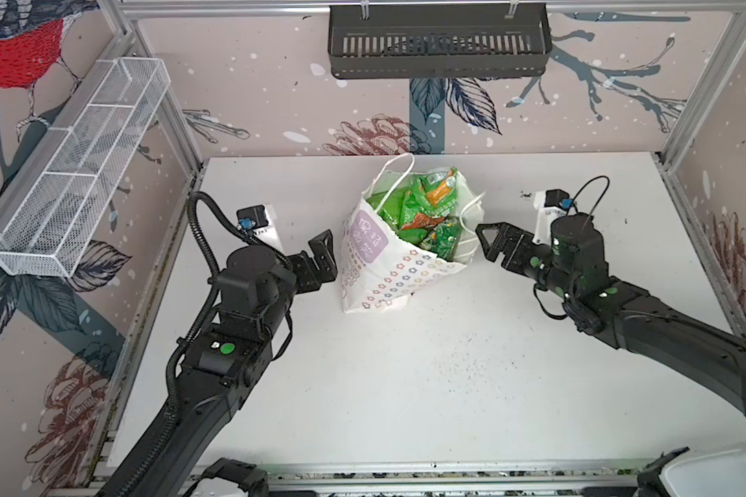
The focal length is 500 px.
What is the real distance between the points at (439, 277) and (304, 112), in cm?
55.3
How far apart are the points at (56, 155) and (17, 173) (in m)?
0.054
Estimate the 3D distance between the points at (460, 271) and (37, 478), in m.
0.716
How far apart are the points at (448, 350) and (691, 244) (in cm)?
58.8
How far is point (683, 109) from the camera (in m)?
1.161
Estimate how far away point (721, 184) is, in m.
1.084
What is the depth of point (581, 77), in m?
1.100
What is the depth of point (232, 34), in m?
1.018
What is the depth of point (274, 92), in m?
1.120
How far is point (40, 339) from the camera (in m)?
0.774
